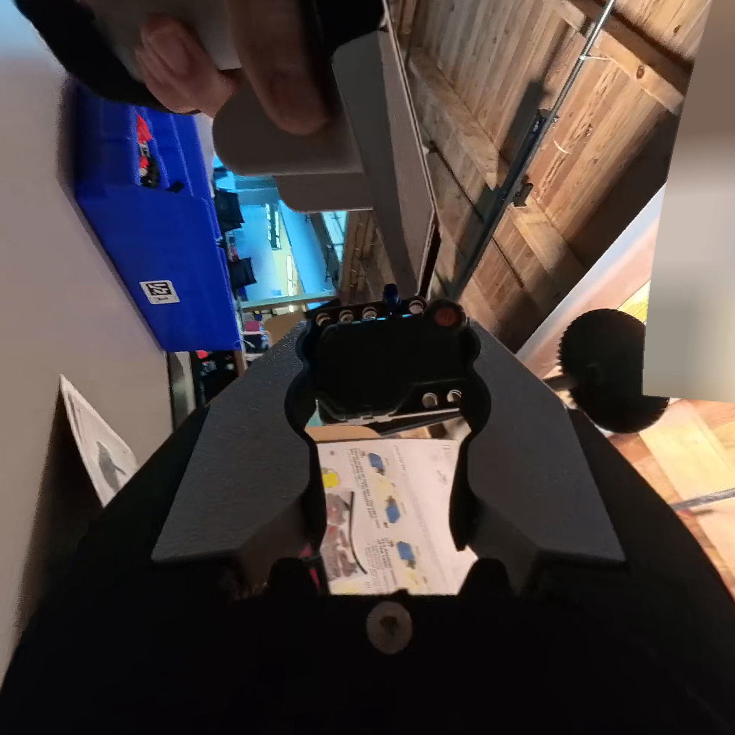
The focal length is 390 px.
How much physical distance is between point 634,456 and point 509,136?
9.994 feet

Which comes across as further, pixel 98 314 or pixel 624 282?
pixel 624 282

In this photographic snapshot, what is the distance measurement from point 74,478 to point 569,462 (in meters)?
0.286

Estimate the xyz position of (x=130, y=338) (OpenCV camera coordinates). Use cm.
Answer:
(-25.0, -3.2, 42.9)

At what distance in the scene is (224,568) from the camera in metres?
0.063

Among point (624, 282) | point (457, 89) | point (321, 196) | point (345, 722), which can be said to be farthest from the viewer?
point (457, 89)

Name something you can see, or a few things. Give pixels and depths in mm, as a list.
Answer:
- studded lego assembly [386, 362]: 116 mm

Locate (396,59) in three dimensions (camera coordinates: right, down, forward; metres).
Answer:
(0.008, -0.076, 0.093)

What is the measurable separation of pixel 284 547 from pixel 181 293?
1.506ft

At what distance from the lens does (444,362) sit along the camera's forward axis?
116 millimetres

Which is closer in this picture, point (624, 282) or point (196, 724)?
point (196, 724)

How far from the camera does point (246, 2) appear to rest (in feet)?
0.305

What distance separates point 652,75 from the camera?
2.019 metres

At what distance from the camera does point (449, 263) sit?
4663 millimetres

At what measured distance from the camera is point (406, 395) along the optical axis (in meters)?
0.116

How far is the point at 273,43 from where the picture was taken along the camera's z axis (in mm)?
96

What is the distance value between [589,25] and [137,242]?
10.789ft

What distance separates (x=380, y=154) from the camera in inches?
3.89
